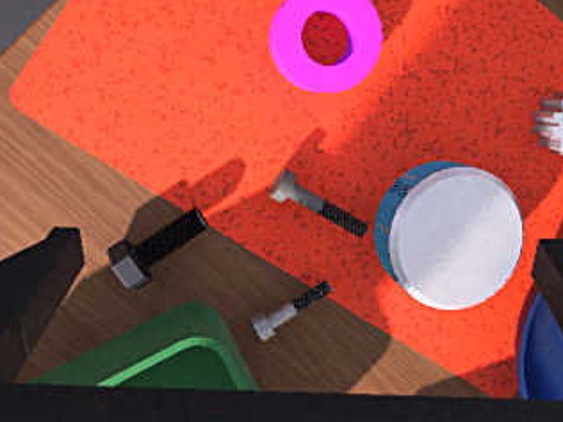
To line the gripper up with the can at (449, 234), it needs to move 8.1 centimeters right.
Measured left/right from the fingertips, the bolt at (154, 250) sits 8.3 centimeters left.
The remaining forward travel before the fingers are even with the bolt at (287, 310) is 17.3 centimeters.
